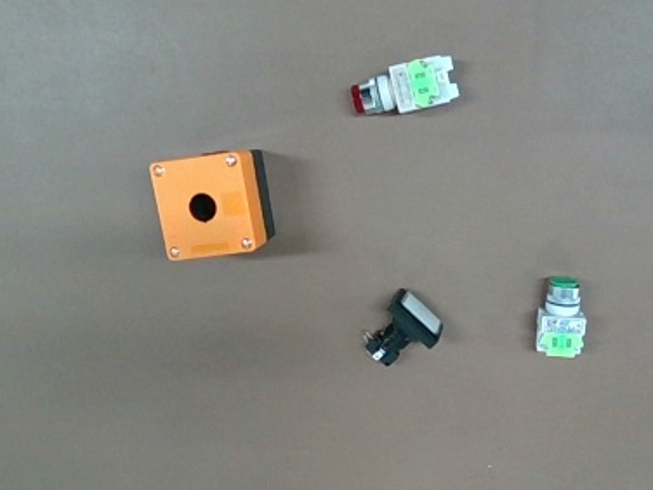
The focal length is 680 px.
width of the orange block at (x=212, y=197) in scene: 86mm.
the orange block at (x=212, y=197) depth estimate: 512mm.
